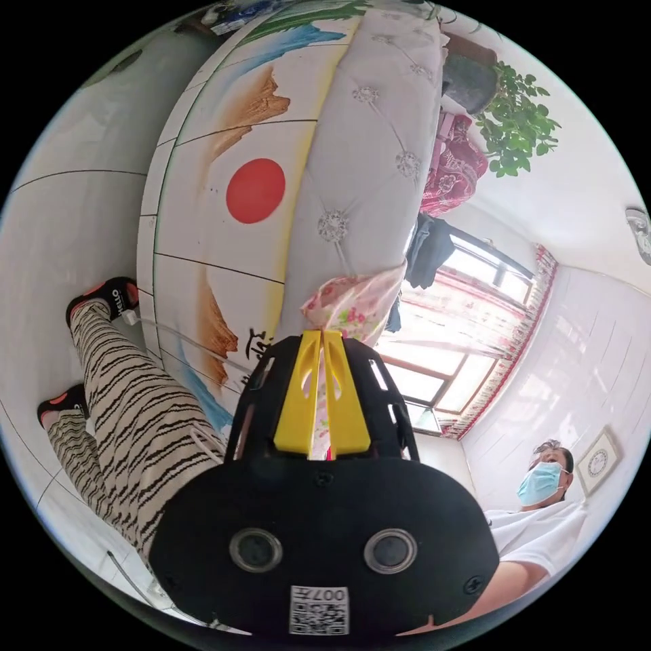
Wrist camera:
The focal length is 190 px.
camera to point (482, 420) distance pls
Measure in cm.
=> around 224.3 centimetres
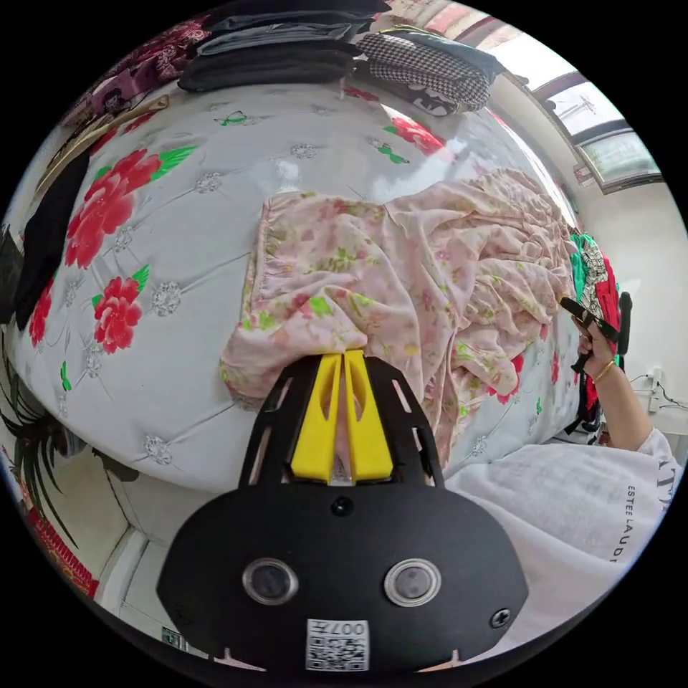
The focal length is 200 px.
camera to point (253, 522) distance pls
Measure in cm.
=> around 3.9 centimetres
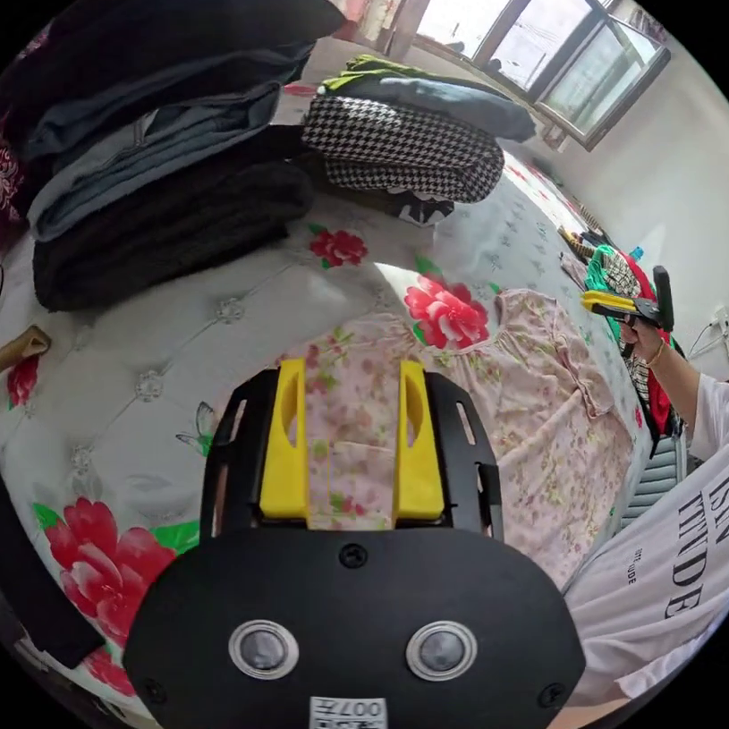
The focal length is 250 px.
camera to point (165, 253) distance pls
Measure in cm.
=> around 20.6 centimetres
